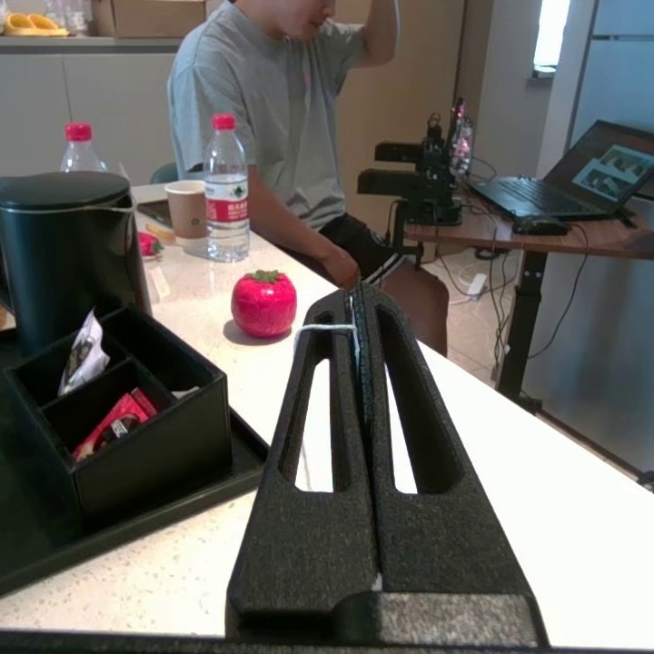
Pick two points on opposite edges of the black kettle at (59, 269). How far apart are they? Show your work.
True size: about 15.1 cm
Opposite edges: (43, 174), (70, 332)
Size in the image = sqrt((70 - 43)^2 + (332 - 174)^2) = 160 px
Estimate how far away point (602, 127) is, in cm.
146.8
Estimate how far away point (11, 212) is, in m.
0.495
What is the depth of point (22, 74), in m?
1.924
